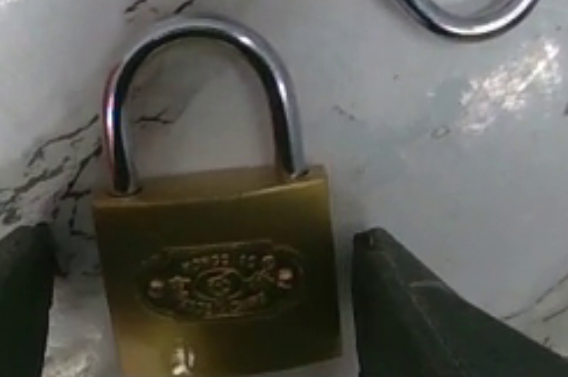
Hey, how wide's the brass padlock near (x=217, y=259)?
3.6cm
